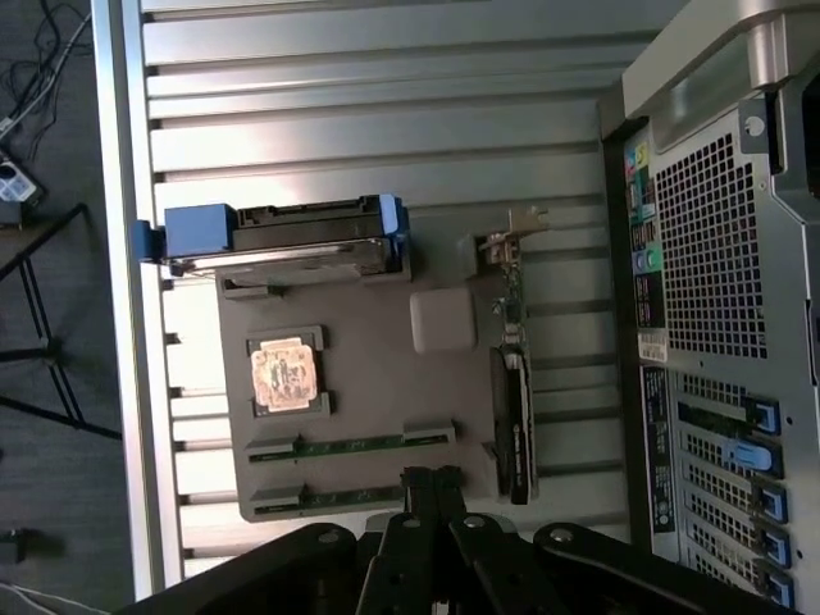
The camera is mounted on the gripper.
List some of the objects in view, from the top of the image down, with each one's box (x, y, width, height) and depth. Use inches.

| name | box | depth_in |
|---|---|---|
| black cable | [9, 0, 53, 118] | 47.4 |
| silver computer case | [601, 0, 219, 612] | 10.2 |
| black metal stand | [0, 204, 122, 237] | 45.7 |
| green RAM module | [249, 434, 199, 29] | 13.8 |
| green RAM module | [255, 487, 149, 28] | 14.0 |

